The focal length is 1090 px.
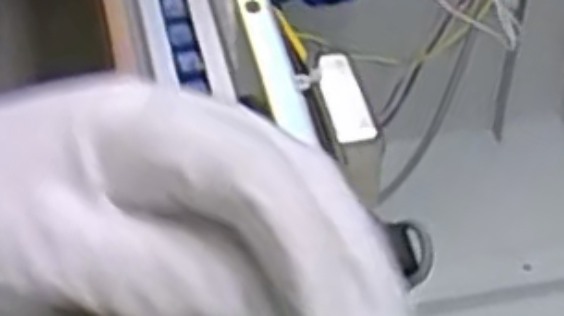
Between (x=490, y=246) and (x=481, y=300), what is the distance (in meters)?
0.038

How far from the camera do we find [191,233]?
0.242 m

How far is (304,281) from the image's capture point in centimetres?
22.1

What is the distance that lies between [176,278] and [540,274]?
45.4 centimetres

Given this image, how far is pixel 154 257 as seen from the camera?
23.8 cm

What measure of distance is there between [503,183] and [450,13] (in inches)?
6.32

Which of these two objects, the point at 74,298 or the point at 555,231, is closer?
the point at 74,298

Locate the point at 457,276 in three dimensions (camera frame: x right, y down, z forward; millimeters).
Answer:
(104, 70, 648)

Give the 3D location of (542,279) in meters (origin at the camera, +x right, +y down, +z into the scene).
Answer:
(0.154, 0.072, 0.650)

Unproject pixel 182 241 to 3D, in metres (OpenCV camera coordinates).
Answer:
(-0.022, 0.018, 0.241)

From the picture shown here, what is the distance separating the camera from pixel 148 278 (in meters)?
0.237

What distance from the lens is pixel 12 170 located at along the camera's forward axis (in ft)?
0.816

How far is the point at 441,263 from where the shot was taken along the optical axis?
64.9cm

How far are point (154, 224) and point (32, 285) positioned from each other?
1.19 inches

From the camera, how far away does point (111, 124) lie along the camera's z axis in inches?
9.61

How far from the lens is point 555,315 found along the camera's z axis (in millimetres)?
636

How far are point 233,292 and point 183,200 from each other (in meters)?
0.023

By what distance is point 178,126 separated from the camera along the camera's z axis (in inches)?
9.53

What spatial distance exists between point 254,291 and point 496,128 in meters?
0.526
